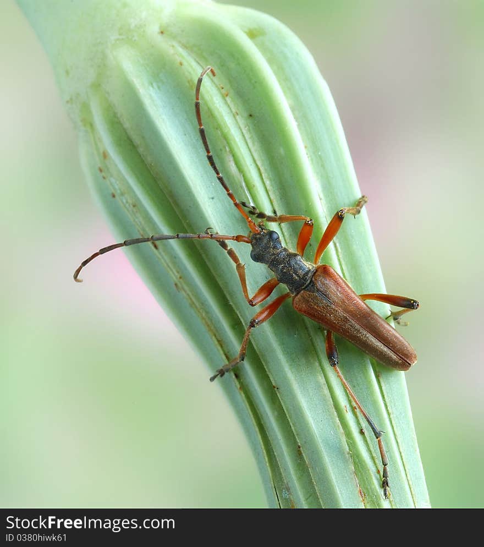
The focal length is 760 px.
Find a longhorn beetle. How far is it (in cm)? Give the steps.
Location: (304, 288)
Edges: (196, 113), (407, 367)
Apparent span = sqrt((407 - 196)^2 + (367 - 113)^2) = 330 px
Real span ≈ 1.7 cm
Depth = focal length * real span / apparent span = 760 * 1.7 / 330 = 3.9 cm
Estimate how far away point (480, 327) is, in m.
0.051
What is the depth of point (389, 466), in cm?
3.6
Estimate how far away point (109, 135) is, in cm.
3.5
